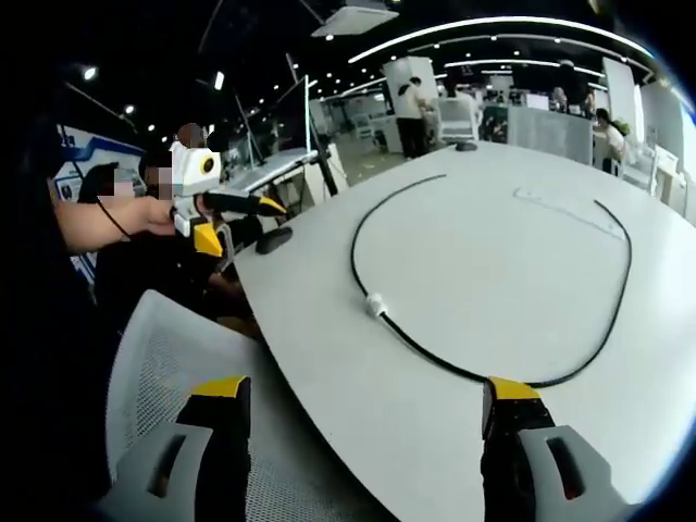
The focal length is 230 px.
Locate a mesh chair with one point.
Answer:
(163, 359)

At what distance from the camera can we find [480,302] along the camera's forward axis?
256mm

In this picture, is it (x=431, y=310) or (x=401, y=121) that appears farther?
(x=401, y=121)

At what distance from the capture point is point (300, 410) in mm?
225

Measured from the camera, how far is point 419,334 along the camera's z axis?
9.83 inches

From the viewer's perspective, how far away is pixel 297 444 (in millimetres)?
189

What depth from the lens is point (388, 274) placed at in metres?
0.341

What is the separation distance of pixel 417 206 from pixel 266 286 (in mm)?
360

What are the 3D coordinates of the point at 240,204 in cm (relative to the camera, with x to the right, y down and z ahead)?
(-17.9, -9.9, 30.9)

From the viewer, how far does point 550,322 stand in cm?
19.7

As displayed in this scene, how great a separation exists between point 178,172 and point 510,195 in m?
0.638

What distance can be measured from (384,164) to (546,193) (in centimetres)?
326.0

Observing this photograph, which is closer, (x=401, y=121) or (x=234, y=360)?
(x=234, y=360)

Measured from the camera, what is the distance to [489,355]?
20.1 centimetres

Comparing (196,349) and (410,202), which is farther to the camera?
(410,202)

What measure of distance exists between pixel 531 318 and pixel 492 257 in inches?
4.84

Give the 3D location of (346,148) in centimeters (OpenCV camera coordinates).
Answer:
(-25.8, -259.2, 443.9)

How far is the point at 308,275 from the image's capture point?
393mm
